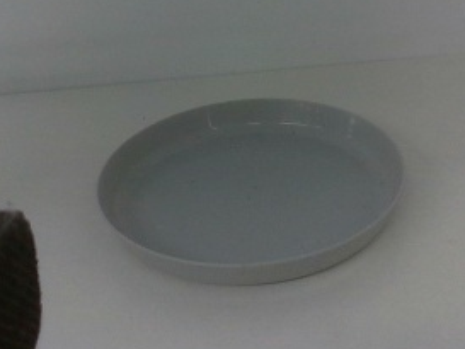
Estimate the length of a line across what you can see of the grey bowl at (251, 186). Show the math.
Physical size ≈ 17.9 cm
Edges: (99, 191), (399, 191)
Size in the image = 399 - 99 = 300 px
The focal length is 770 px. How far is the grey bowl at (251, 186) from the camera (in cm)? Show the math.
Depth = focal length × physical size / size in the image = 770 × 17.9 / 300 = 45.9 cm
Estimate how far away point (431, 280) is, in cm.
40.4
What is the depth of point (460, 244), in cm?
42.8
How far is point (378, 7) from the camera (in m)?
0.643
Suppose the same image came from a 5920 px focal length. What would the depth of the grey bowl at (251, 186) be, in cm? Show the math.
Depth = focal length × physical size / size in the image = 5920 × 17.9 / 300 = 353.2 cm
